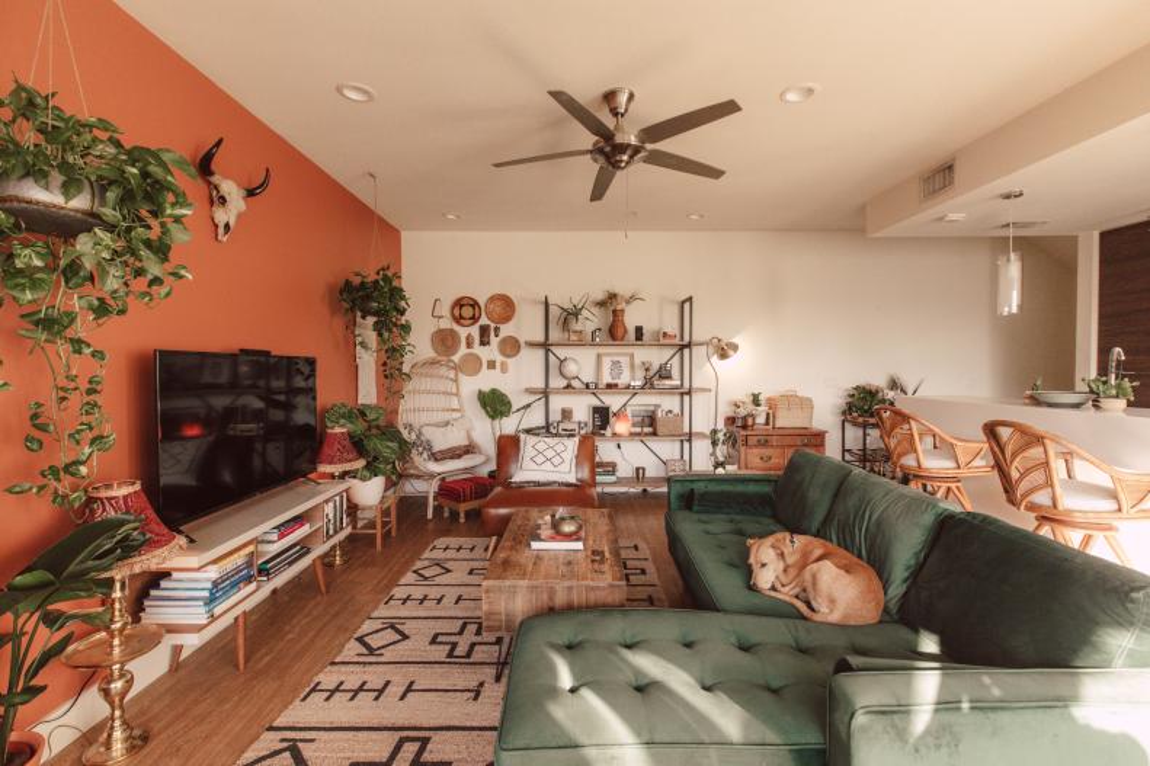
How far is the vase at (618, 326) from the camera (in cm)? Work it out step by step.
Edge pixels: (618, 306), (617, 342)
Actual span ≈ 36.0 cm
Span in the image = √((618 - 617)² + (342 - 306)²) = 36 px
Focal length ≈ 500 px
Distance = focal length × actual span / span in the image = 500 × 36.0 / 36 = 500.0 cm
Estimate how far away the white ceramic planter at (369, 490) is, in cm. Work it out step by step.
Edge pixels: (347, 492), (384, 492)
Actual span ≈ 26.8 cm
Span in the image = 384 - 347 = 37 px
Distance = focal length × actual span / span in the image = 500 × 26.8 / 37 = 362.2 cm
